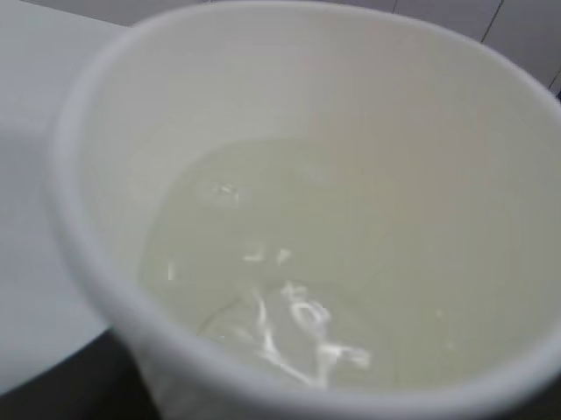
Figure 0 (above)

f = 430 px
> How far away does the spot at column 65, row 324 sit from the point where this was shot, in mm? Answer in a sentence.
In this image, the depth of the spot at column 65, row 324 is roughly 212 mm.
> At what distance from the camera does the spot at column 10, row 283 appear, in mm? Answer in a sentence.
The image puts the spot at column 10, row 283 at a depth of 222 mm.
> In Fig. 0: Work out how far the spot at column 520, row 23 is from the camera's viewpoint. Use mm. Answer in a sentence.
The estimated depth of the spot at column 520, row 23 from the camera is 1181 mm.
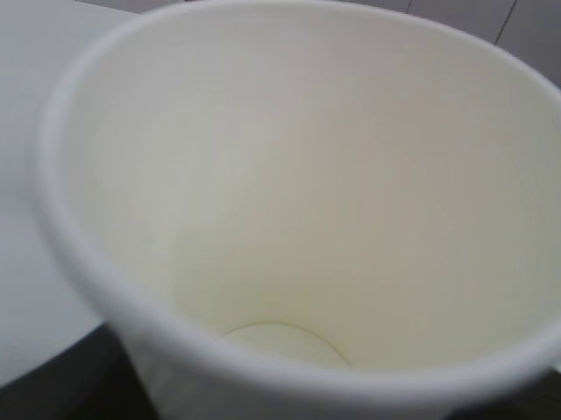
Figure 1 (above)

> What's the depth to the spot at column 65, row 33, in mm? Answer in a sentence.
Looking through the camera, the spot at column 65, row 33 is about 439 mm away.
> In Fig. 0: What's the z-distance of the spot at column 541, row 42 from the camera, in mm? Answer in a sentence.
The spot at column 541, row 42 sits 1173 mm from the camera.
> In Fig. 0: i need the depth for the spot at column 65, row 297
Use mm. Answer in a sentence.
The depth of the spot at column 65, row 297 is 223 mm.
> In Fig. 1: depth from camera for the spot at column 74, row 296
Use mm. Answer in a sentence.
Seen from the camera, the spot at column 74, row 296 lies at a depth of 219 mm.
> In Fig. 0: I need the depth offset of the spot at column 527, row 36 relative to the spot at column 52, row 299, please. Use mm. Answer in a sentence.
Relative to the camera, the spot at column 527, row 36 is deeper than the spot at column 52, row 299 by 961 mm.
